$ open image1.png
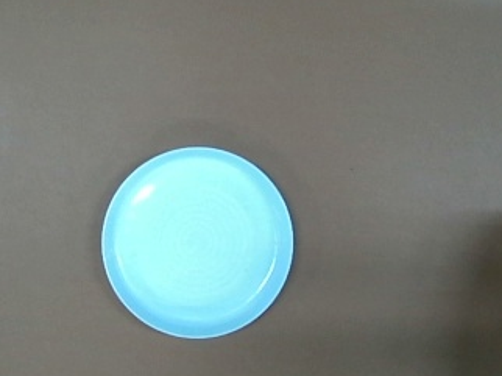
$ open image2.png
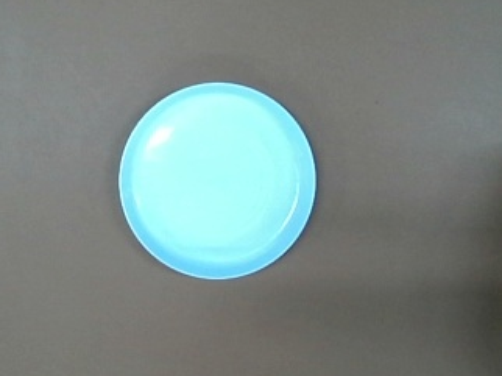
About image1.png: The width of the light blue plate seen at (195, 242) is 18.7 centimeters.
